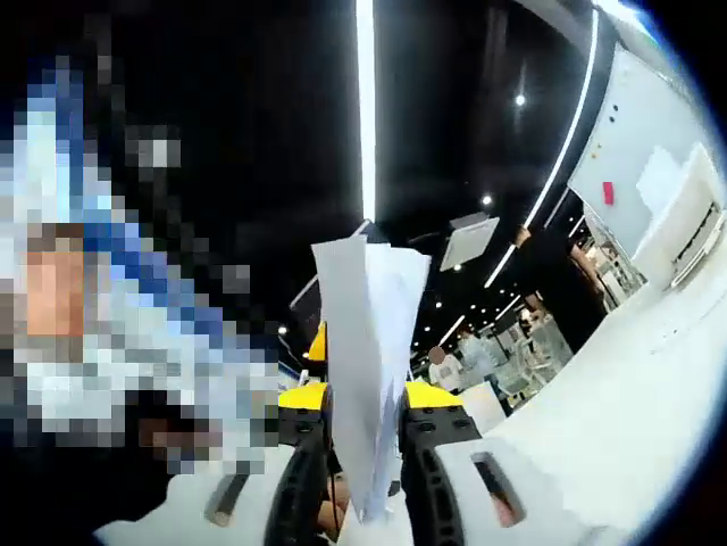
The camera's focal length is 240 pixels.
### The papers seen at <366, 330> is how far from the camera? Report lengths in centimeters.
9.6

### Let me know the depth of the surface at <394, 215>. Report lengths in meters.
2.827

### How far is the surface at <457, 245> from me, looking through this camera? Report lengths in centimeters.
314.7

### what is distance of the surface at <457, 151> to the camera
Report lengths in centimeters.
232.3

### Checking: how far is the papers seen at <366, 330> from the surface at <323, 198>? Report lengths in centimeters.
246.1

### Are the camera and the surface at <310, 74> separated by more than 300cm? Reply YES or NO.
NO.

